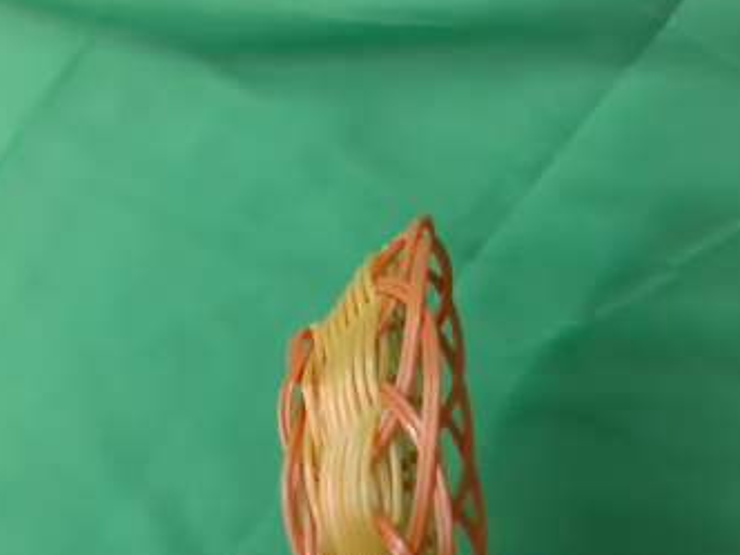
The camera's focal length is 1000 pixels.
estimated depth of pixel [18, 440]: 42 cm.
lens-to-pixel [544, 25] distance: 37 cm.
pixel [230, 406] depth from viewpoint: 40 cm.
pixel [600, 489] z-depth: 37 cm.
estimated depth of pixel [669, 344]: 37 cm.
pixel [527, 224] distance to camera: 38 cm.
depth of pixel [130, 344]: 41 cm.
